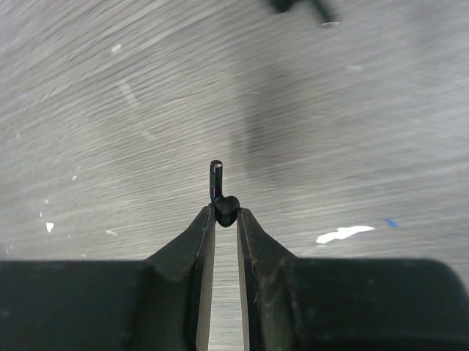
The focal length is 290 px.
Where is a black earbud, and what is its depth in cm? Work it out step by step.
Position in the image: (227, 206)
Edges: (214, 160), (231, 224)
Span in pixels = √((231 − 214)² + (224 − 160)²) = 66 px
Physical span ≈ 3.4 cm
Depth = focal length × physical span / span in pixels = 290 × 3.4 / 66 = 14.9 cm
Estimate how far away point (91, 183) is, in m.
0.208
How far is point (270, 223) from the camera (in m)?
0.179
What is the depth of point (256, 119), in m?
0.153
